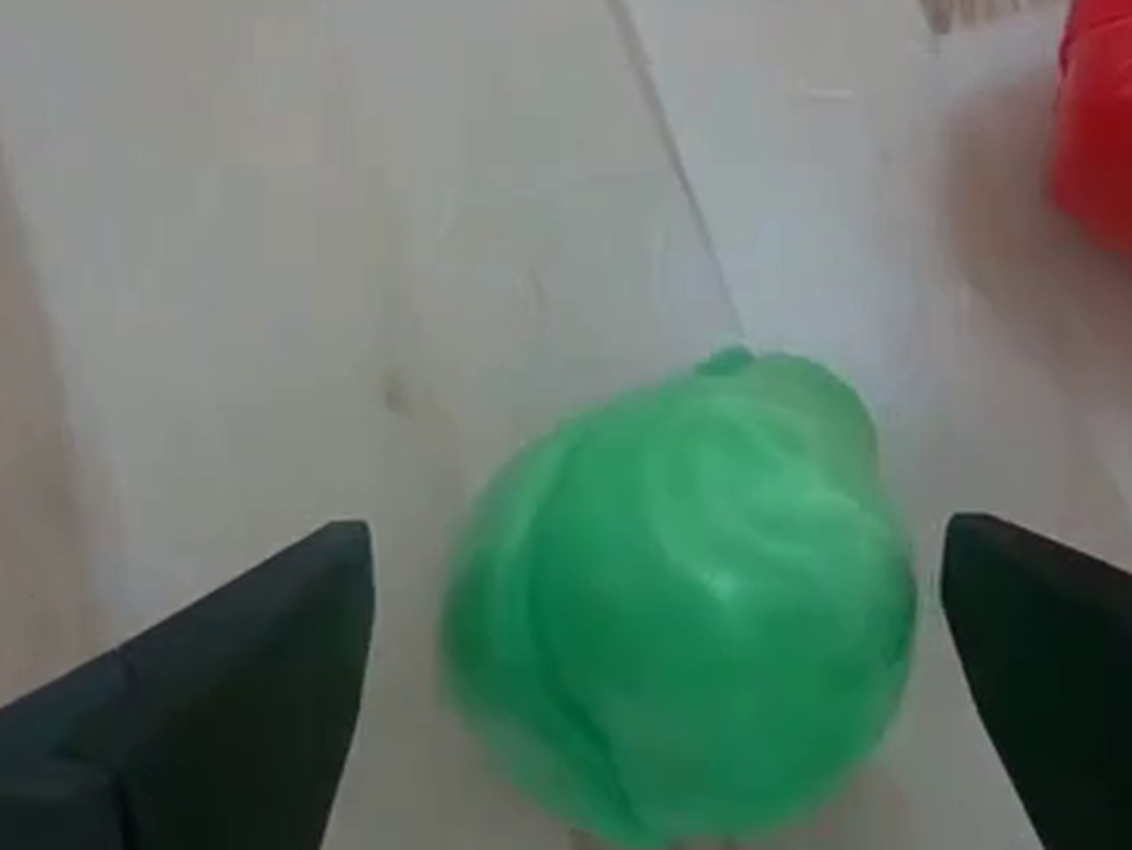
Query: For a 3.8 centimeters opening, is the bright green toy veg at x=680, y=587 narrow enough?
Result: No
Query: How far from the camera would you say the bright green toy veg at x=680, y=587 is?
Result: 0.10 meters
